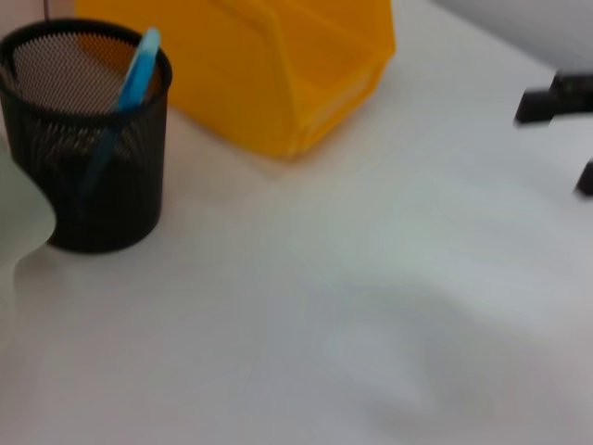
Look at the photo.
<question>Estimate the distance that separates point column 283, row 389 and the yellow bin @ column 270, row 65. (in cm)</question>
<answer>Around 19.1cm.</answer>
<question>Is it the yellow bin @ column 270, row 65 or point column 362, row 36 that's farther from the camera?</question>
<answer>Point column 362, row 36 is the farther one.</answer>
<question>How far are point column 344, row 180 and point column 550, row 388 from each other? (in cm)</question>
<answer>~19.2cm</answer>
<question>From the camera, how far is point column 154, row 100? (in cm)</question>
<answer>It's about 27.2cm away.</answer>
